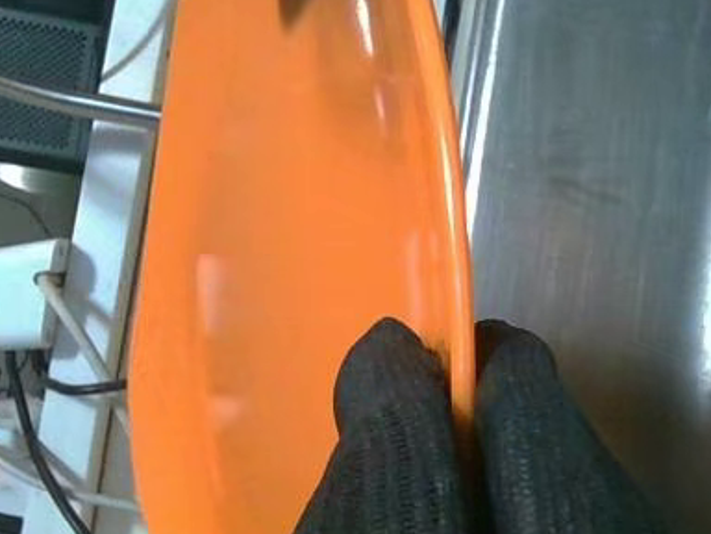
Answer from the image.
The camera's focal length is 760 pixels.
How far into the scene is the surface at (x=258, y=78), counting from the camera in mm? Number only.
186
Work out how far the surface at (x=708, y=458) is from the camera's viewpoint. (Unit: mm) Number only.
383
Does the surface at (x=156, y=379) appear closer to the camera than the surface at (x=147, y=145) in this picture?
yes
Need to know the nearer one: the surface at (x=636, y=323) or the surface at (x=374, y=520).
surface at (x=374, y=520)
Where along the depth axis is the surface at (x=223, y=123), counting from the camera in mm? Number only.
211
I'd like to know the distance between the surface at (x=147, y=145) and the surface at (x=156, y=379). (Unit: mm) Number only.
281
